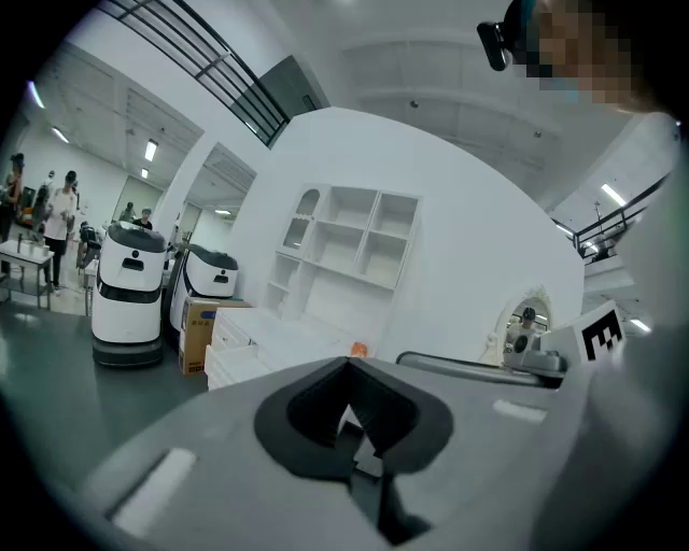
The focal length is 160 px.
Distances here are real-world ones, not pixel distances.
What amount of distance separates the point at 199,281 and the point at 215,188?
3.300m

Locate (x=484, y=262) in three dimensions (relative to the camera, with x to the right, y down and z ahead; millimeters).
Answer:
(986, -112, 953)

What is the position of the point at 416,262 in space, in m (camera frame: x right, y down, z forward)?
(0.500, -0.113, 1.117)

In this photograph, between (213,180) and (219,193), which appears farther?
(219,193)

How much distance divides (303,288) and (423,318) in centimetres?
91.8

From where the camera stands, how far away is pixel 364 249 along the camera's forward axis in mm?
1027

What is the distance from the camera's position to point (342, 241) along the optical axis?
131.2 cm

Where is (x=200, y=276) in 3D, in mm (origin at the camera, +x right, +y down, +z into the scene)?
(-1300, -15, 1162)

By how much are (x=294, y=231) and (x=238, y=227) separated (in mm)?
1210

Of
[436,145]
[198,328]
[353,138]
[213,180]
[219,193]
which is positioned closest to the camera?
[198,328]

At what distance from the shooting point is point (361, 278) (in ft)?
3.209

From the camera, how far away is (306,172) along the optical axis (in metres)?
1.590

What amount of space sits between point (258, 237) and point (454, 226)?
1.890 metres

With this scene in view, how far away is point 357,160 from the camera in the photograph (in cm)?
140.1

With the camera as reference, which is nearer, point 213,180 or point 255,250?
point 255,250

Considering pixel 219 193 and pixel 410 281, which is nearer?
pixel 410 281

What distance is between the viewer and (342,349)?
1.052 meters

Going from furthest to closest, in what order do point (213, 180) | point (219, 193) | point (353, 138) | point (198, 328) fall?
point (219, 193), point (213, 180), point (353, 138), point (198, 328)

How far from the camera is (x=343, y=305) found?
4.059 feet

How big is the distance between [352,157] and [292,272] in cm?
130.1

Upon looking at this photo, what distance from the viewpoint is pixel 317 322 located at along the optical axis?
4.170 ft

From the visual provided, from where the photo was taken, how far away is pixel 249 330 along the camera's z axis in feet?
2.660

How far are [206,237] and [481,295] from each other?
693.9cm
